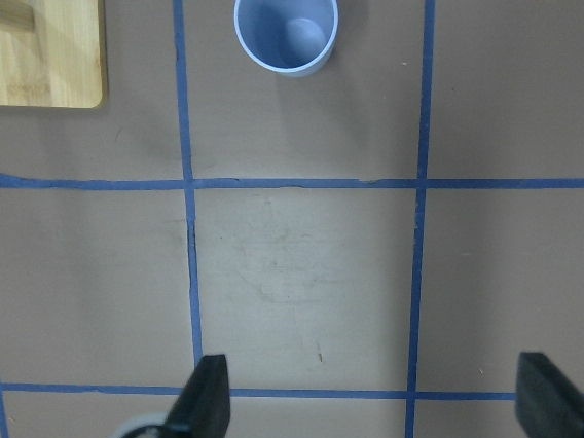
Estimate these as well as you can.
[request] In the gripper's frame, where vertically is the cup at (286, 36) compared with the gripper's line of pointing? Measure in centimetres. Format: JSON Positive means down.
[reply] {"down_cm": -17.2}
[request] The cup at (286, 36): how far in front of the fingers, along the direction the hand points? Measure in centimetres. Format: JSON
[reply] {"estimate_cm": 34.2}
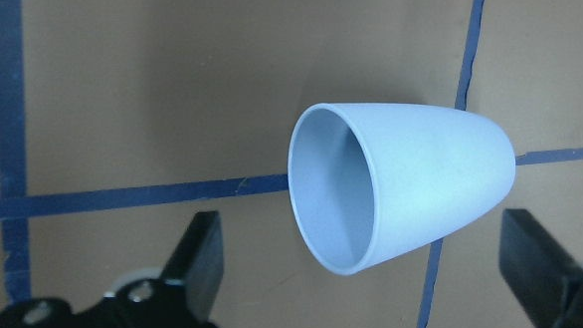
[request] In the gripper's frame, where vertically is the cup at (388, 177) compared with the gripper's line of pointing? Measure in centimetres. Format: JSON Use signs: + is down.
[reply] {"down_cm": -0.8}
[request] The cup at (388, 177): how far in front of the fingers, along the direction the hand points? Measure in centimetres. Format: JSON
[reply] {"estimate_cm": 2.1}
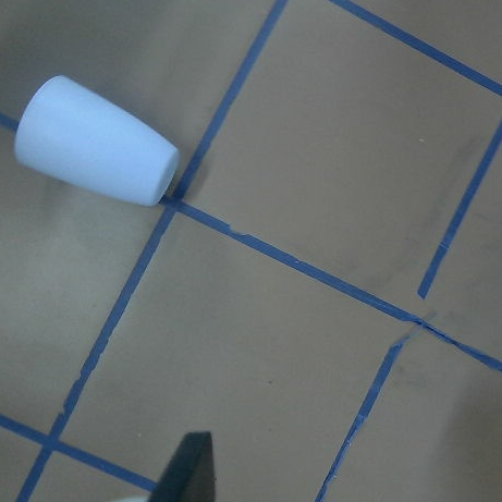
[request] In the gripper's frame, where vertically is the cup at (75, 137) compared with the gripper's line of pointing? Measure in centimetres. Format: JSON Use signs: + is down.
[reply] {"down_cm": -12.5}
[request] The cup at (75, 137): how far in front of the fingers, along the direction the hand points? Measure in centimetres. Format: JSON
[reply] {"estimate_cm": 23.3}
